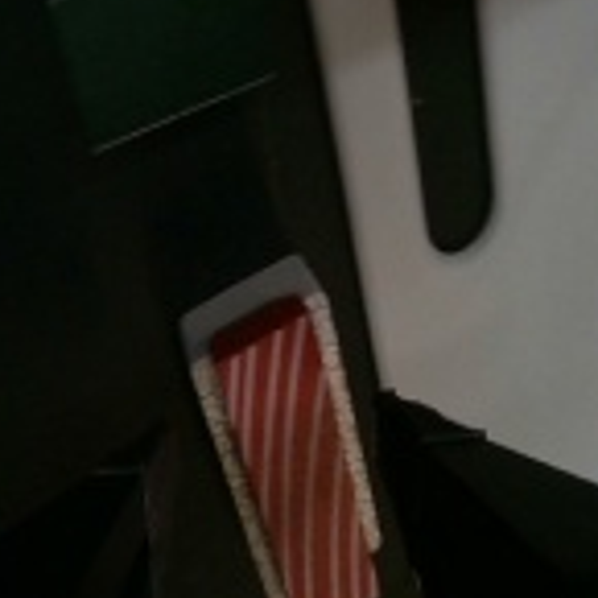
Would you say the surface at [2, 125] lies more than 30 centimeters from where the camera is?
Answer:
No
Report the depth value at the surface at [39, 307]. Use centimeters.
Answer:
Its depth is about 16.5 centimeters.
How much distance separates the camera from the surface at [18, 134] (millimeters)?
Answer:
Maybe 151 millimeters.
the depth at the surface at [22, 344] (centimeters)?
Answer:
Approximately 16.7 centimeters.
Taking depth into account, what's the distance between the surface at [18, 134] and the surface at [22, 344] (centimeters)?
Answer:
They're about 4.2 centimeters apart.
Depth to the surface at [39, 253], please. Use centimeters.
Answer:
Maybe 16.0 centimeters.
